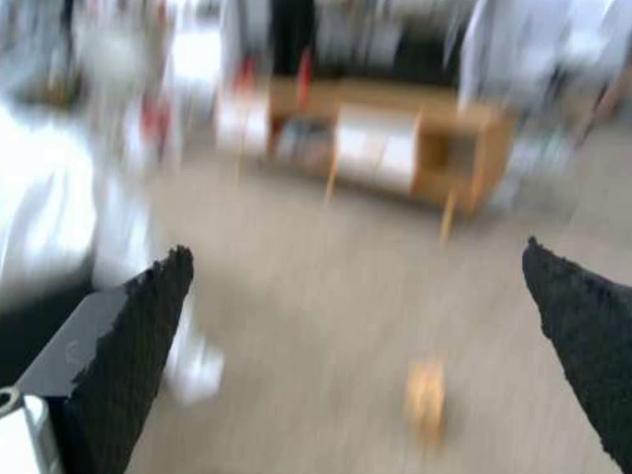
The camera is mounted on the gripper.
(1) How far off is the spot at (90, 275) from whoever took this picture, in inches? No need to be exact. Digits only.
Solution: 34
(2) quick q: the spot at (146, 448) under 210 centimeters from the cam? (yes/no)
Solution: Yes
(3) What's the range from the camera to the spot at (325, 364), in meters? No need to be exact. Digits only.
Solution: 1.29
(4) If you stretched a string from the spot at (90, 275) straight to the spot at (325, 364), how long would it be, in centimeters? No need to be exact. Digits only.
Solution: 71
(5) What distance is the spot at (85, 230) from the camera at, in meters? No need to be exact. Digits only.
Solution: 0.85
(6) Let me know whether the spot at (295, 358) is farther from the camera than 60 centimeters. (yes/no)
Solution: Yes
